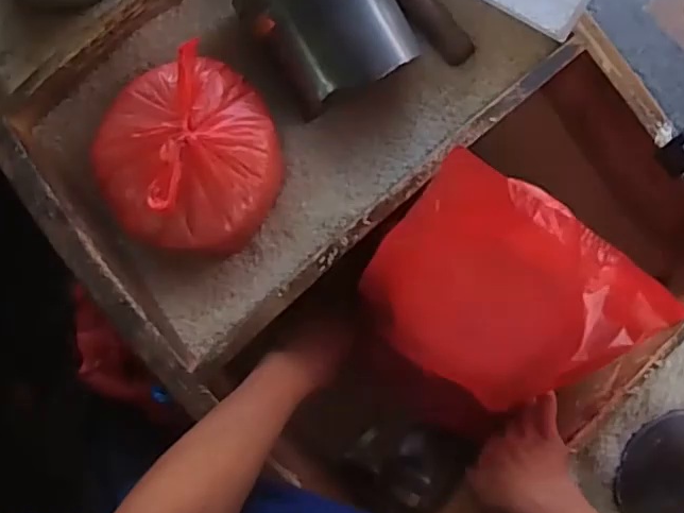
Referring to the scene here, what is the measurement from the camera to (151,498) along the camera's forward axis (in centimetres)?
40.1

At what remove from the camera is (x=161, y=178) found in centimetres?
54.2

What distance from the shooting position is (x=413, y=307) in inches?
22.96

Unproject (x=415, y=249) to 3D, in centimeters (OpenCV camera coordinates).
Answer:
(6.2, -0.6, 54.6)

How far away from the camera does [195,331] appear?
0.599 m

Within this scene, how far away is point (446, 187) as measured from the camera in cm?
46.5

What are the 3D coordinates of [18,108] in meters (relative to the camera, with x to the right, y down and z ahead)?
(-0.319, -0.130, 0.562)

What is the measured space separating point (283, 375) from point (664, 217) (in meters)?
0.438

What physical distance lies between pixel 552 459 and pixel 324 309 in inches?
9.44

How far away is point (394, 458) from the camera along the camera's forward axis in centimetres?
77.7

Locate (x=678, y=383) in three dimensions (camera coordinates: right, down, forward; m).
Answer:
(0.344, 0.139, 0.609)

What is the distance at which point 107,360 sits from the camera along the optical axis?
710 mm

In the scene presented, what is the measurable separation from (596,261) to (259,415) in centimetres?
29.5

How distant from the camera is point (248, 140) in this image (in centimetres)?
56.4

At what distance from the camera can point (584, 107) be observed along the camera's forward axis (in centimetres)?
64.6

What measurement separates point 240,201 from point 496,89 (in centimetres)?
27.5

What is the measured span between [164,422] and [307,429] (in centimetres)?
19.0
